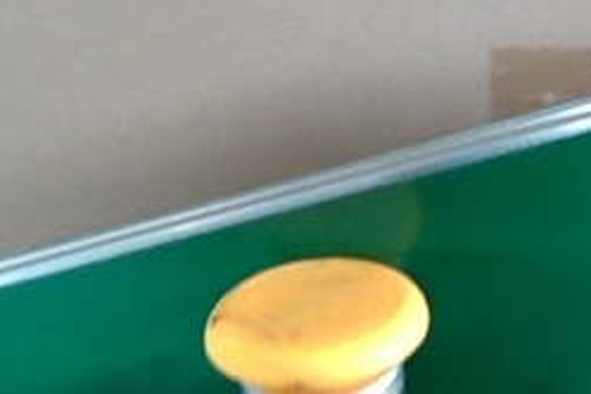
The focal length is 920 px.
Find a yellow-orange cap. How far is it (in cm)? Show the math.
Pixel: (307, 333)
Endpoints: (205, 332), (426, 332)
Span in the image = 426 - 205 = 221 px
Actual span ~ 3.8 cm
Depth = focal length * actual span / span in the image = 920 * 3.8 / 221 = 15.8 cm
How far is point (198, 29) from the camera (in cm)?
24.7
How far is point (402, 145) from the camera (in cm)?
24.9
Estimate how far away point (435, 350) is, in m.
0.181
